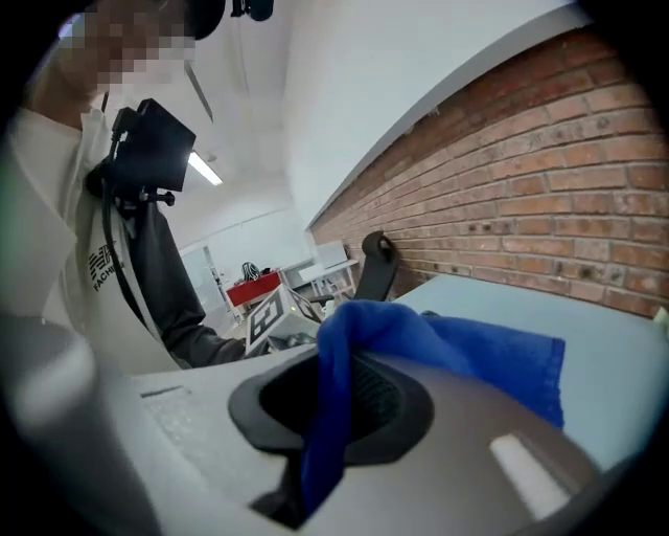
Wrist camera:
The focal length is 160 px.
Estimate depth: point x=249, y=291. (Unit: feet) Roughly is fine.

11 feet.

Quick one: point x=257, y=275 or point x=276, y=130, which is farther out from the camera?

Point x=257, y=275.

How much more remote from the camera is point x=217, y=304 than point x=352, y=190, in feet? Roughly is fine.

8 feet.

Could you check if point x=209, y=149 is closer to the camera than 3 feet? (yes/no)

No.

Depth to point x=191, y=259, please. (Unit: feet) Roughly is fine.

11 feet.

